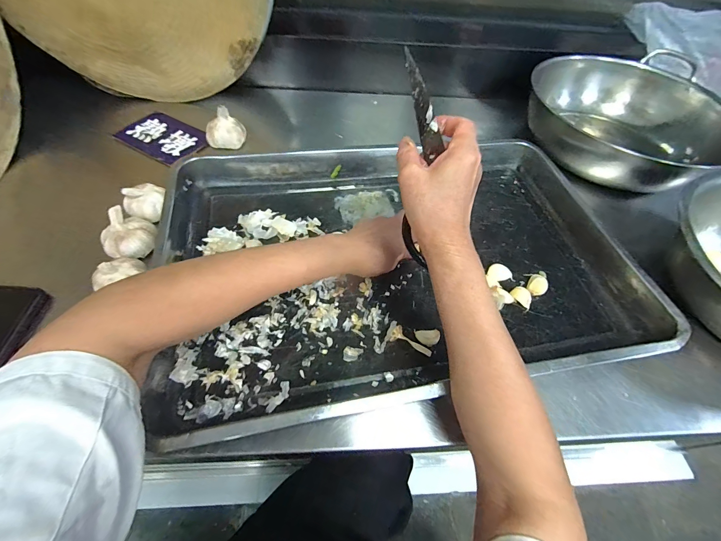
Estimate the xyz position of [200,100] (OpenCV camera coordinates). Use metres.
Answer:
(-0.305, -0.324, 0.619)

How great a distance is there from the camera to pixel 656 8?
632mm

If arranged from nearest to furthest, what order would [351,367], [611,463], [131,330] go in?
1. [131,330]
2. [351,367]
3. [611,463]

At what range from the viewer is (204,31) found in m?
0.522

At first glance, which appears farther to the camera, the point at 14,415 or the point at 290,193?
the point at 290,193

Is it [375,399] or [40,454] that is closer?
[40,454]

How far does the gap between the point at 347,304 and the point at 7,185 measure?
20.69 inches

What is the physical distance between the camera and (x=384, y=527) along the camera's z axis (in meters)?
0.485

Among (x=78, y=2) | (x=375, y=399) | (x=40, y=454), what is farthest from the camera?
(x=78, y=2)

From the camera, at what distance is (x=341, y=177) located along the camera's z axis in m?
0.519

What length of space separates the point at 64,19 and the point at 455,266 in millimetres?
680

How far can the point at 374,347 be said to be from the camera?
37.7 cm

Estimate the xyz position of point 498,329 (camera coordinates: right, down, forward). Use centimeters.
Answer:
(11.4, 4.9, 26.6)

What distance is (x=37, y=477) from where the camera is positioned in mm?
167

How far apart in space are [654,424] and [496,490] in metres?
0.221

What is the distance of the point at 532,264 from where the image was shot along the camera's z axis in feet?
1.506

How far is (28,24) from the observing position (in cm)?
48.7

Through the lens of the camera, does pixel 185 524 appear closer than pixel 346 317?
No

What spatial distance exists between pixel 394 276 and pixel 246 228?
214mm

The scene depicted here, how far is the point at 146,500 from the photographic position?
0.731 meters

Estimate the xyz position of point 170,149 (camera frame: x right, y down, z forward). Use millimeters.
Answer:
(-313, -200, 535)

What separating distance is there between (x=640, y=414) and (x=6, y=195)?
0.861 meters

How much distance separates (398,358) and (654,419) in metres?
0.283
